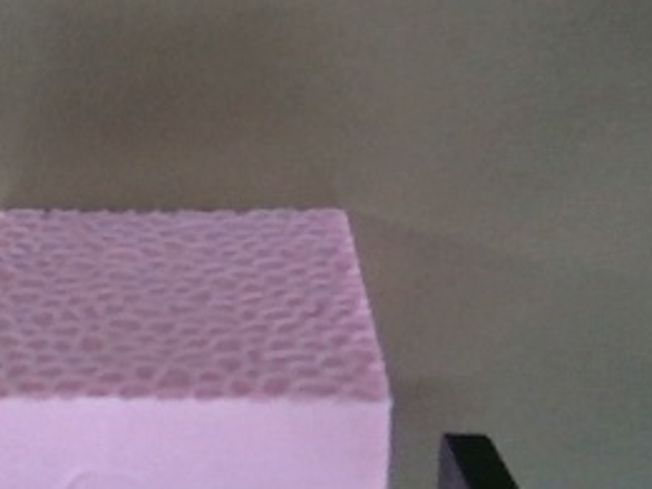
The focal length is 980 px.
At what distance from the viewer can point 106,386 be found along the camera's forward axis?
114 millimetres

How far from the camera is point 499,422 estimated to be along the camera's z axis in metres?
0.187

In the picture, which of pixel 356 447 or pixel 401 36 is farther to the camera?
pixel 401 36

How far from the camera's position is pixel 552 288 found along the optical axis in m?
0.177

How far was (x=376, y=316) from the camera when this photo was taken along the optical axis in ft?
0.580

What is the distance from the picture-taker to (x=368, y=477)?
4.62 inches

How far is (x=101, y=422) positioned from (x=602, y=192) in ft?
0.318

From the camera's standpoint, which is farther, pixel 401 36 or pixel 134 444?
pixel 401 36

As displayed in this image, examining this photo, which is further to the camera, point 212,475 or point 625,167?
point 625,167

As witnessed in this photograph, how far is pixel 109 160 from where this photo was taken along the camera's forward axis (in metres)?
0.161

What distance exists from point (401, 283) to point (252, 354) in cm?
5.7

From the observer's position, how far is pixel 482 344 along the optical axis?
0.181 meters

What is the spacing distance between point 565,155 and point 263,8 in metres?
0.056

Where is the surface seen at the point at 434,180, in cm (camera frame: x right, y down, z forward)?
(1.8, -1.1, 16.7)

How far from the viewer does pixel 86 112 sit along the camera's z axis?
158 mm

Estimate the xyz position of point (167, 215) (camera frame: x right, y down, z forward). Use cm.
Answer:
(-2.7, -0.5, 16.5)

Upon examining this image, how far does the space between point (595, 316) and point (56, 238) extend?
94mm

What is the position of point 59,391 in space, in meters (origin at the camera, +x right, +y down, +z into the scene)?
(-0.031, 0.017, 0.113)

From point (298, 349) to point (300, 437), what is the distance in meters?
0.013

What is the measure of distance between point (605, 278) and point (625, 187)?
17 mm

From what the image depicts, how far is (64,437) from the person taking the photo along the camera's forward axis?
4.44 inches
